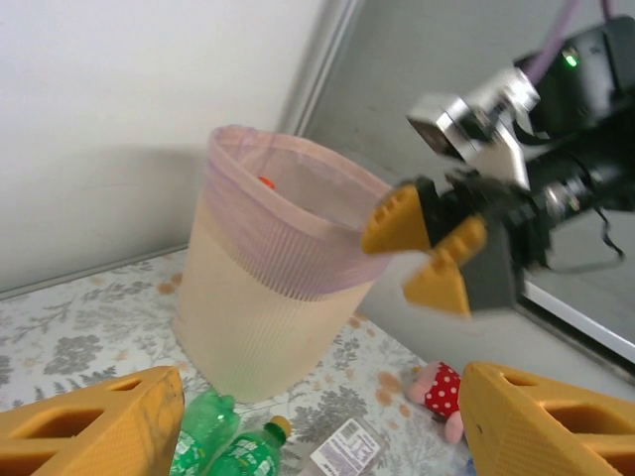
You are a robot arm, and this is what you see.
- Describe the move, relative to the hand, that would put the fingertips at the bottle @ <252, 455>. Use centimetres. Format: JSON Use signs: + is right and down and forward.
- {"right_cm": -6.7, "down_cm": 30.4, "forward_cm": 19.6}
